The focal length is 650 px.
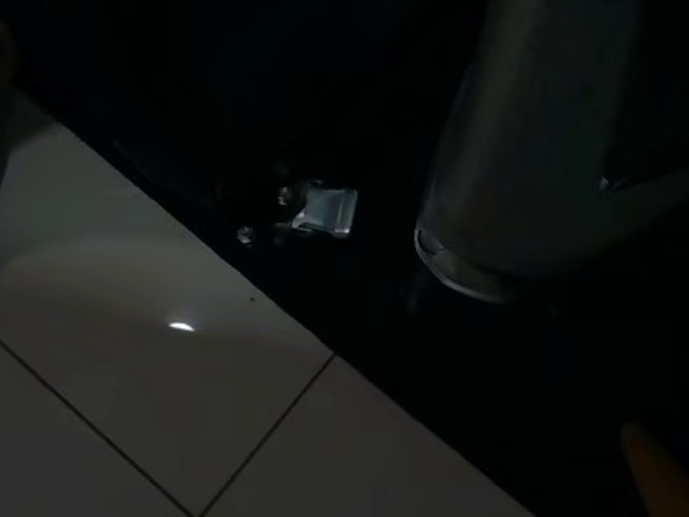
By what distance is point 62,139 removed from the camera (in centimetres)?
60.1

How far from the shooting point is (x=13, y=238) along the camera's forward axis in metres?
0.585

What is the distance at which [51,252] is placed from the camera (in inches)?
22.86

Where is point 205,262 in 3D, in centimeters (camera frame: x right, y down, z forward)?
(-12.2, 0.4, 57.3)

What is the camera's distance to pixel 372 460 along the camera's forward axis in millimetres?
536

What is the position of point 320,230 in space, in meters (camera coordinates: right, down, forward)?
(-0.020, -0.024, 0.548)

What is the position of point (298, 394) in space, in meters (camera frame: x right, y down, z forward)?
(-0.039, 0.116, 0.549)

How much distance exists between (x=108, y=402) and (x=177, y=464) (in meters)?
0.081

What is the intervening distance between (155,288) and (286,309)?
0.388 ft

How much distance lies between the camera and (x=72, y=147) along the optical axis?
59.9 cm

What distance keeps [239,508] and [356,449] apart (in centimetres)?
11.0

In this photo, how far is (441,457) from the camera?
0.532 metres

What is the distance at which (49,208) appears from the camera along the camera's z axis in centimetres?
58.8

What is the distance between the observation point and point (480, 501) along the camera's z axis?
0.525 meters

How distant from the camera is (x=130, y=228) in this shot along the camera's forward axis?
0.581 m

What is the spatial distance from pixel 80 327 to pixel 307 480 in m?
0.239

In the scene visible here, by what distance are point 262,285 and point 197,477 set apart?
0.171 m

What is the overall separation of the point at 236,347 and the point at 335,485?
0.144 metres
